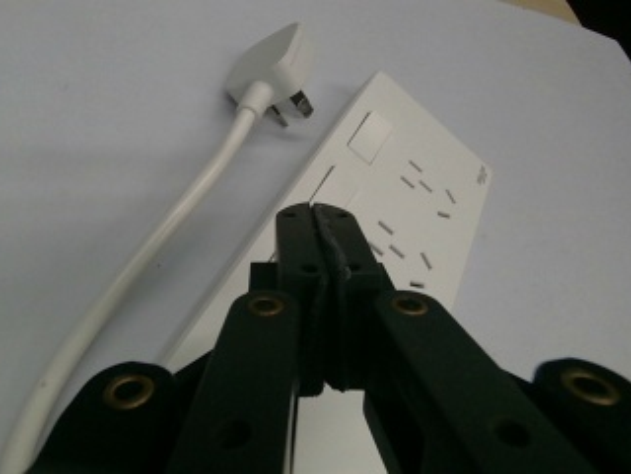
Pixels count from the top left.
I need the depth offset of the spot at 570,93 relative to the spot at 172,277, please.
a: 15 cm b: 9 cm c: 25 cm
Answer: c: 25 cm
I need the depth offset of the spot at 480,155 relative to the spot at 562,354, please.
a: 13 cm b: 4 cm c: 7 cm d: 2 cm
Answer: b: 4 cm
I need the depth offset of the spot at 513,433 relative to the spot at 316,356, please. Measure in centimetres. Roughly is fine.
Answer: -3 cm
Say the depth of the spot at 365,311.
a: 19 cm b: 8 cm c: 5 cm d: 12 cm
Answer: b: 8 cm
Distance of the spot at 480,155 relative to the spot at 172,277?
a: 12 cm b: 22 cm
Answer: b: 22 cm
